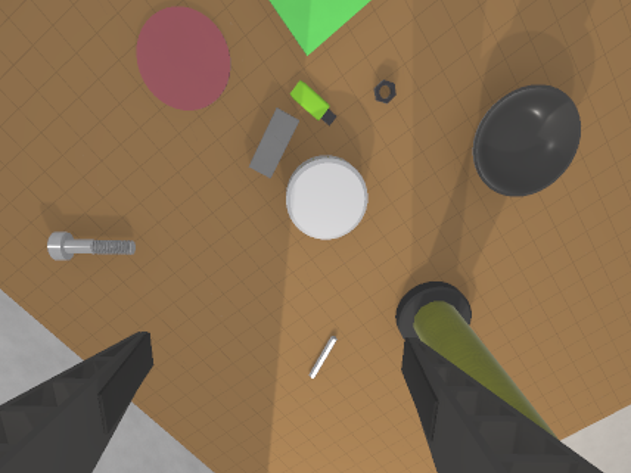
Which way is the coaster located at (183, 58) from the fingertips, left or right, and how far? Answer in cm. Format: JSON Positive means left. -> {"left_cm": 10.7}
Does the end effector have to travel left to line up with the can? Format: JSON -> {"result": false}
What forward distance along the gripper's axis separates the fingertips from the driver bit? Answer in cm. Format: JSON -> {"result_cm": 31.8}
